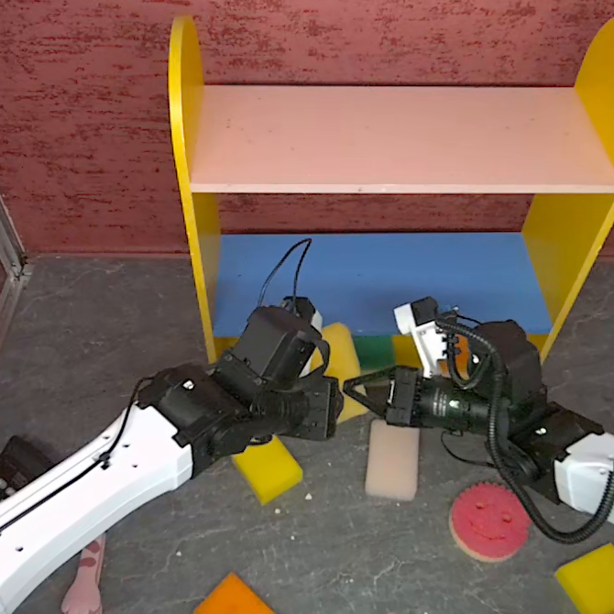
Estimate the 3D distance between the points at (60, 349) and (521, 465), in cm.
78.3
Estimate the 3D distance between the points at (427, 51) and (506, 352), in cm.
52.4
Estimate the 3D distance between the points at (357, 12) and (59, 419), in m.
0.74
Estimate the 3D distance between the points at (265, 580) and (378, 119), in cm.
61.0
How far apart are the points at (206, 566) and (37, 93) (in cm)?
74.3
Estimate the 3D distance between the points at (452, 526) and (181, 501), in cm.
37.5
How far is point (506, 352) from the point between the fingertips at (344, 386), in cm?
22.1
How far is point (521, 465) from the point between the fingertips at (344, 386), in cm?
23.7
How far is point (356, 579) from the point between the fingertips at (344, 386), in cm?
27.1
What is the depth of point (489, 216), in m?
1.20
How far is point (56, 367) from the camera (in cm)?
108.1
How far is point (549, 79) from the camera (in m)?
0.98
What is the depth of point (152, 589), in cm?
85.6
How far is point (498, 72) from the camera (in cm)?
97.8
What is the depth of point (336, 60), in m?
0.96
